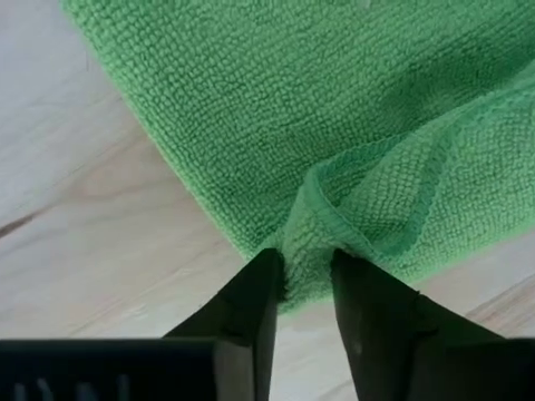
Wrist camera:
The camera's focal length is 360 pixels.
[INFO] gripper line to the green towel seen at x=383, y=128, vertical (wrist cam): up: 3.9 cm
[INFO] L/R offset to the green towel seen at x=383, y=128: right: 2.7 cm
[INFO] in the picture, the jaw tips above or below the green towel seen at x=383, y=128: below
